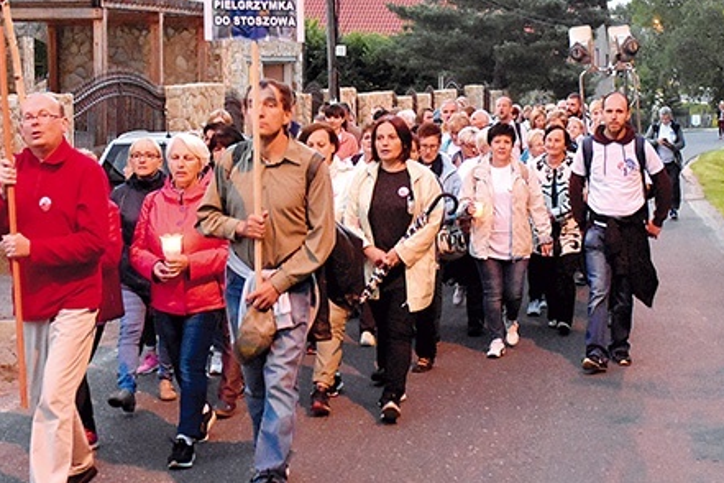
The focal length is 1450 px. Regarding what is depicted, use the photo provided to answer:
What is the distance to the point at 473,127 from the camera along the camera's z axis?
50.5 ft

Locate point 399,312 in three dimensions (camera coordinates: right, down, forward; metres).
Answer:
(0.24, 0.45, 9.18)

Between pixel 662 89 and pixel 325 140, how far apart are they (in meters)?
69.9

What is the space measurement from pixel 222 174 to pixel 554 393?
11.5 ft

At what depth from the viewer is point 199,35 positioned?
37472 mm

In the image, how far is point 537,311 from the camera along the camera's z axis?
13.1 metres

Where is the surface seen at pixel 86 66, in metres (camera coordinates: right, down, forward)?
(-6.63, -4.20, 34.70)

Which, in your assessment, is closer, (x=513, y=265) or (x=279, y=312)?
(x=279, y=312)

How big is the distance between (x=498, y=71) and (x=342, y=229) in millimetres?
52875

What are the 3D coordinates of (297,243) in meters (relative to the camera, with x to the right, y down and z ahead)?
(-0.31, 0.01, 7.01)

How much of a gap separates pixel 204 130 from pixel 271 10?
320 centimetres

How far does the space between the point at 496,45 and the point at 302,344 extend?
170 feet

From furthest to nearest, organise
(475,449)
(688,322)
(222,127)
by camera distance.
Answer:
(688,322) > (222,127) > (475,449)

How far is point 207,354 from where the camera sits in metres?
7.83

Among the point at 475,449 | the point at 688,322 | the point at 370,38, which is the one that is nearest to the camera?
the point at 475,449

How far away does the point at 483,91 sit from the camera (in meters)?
49.0

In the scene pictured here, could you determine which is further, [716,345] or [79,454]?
[716,345]

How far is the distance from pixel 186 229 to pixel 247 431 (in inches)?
52.7

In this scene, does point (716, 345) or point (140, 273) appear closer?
point (140, 273)

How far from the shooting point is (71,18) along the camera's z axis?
29.9 metres

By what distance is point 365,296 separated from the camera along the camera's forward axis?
9.15 meters

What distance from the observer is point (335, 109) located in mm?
13998

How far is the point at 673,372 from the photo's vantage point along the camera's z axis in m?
10.5
